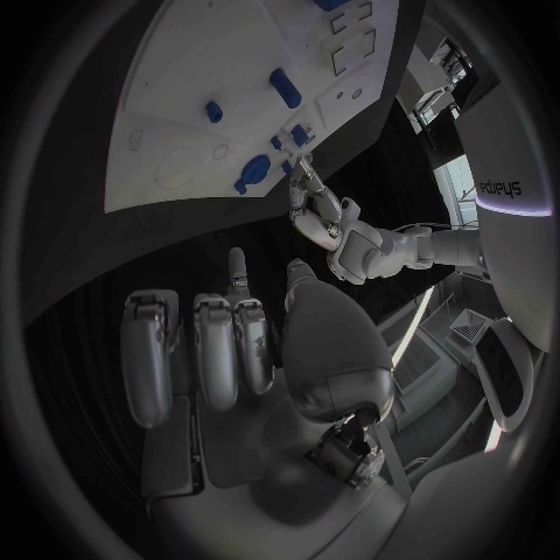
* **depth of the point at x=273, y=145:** 22.9 centimetres
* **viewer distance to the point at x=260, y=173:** 27.4 centimetres
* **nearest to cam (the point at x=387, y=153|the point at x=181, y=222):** the point at x=181, y=222
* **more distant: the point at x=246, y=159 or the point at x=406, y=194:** the point at x=406, y=194
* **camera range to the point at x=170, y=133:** 11.0 centimetres
